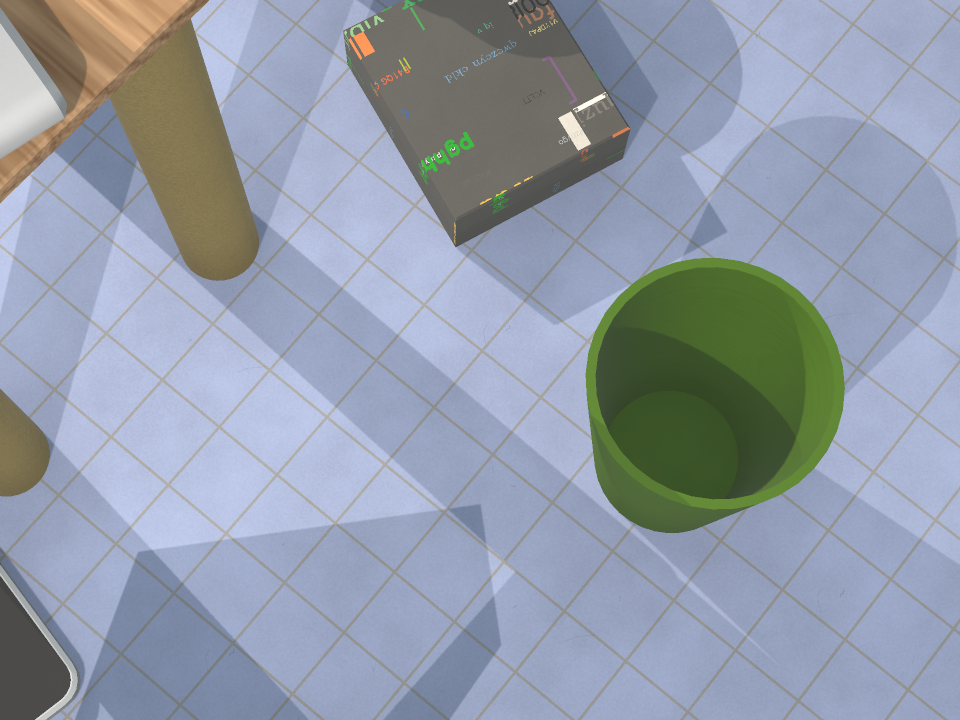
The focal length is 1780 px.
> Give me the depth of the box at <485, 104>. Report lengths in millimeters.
around 640 mm
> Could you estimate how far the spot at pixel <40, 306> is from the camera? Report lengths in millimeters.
around 650 mm
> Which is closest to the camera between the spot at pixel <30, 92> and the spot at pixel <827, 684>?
the spot at pixel <30, 92>
